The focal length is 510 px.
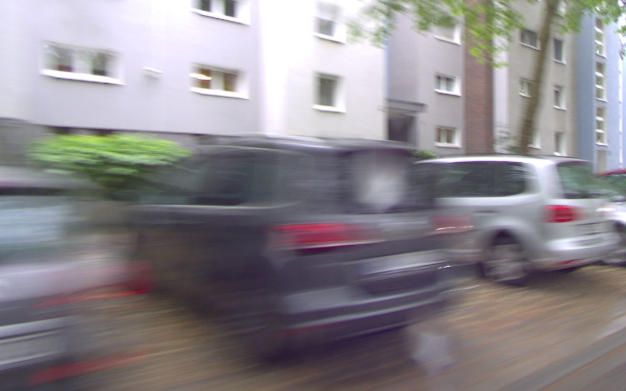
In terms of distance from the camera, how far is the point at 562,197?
5.82m

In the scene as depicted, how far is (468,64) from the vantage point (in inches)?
1061

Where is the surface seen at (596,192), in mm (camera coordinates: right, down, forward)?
(3579, -27, 6131)

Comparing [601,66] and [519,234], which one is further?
[601,66]

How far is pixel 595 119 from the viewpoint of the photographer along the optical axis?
2971 cm

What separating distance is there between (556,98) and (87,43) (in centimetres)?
2474

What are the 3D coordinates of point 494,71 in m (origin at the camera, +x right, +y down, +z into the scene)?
(9.76, -6.40, 26.33)

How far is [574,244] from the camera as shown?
579cm

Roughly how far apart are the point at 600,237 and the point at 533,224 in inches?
36.6

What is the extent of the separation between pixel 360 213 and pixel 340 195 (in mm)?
188

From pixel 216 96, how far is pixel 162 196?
13.6m

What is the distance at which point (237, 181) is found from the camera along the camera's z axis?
421 cm

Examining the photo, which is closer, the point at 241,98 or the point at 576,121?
the point at 241,98

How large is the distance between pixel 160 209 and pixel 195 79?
16865 mm

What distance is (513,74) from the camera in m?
26.1

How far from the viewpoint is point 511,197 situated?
6.24 metres

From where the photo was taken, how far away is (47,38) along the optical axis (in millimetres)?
15620

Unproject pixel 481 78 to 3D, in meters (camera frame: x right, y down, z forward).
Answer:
(9.03, -6.03, 26.30)

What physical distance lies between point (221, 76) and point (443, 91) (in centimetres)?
1152

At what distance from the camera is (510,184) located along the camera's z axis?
641 cm

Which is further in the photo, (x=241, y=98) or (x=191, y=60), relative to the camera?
(x=241, y=98)

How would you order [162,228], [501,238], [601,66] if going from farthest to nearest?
[601,66]
[501,238]
[162,228]

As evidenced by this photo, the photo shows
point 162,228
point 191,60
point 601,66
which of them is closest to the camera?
point 162,228
